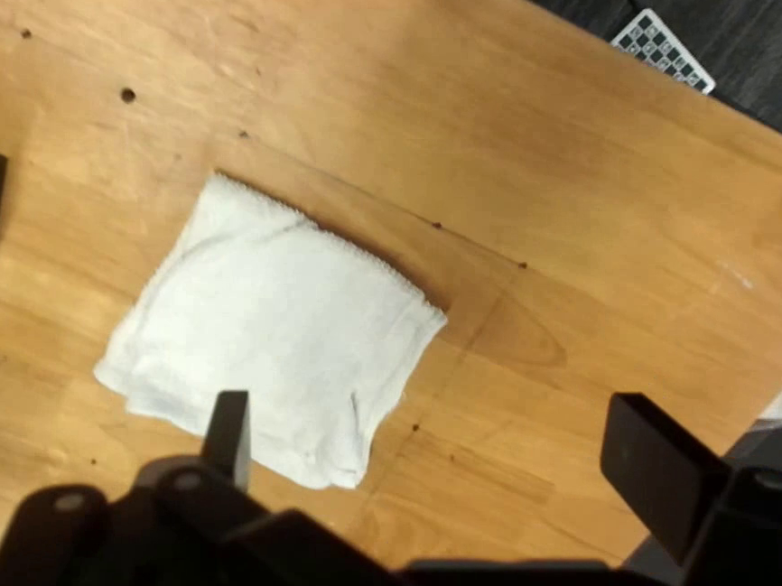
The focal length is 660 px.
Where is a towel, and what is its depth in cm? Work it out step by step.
Location: (275, 313)
Endpoints: (152, 278), (392, 407)
Size in pixels = √((392 − 152)² + (407 − 278)²) = 272 px
Real size ≈ 20.2 cm
Distance from the camera = focal length × real size / size in pixels = 660 × 20.2 / 272 = 49.0 cm
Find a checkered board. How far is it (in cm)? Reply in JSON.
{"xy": [648, 41], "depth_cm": 115.1}
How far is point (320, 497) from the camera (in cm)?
56.2
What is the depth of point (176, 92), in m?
0.42
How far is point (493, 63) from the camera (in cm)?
40.7
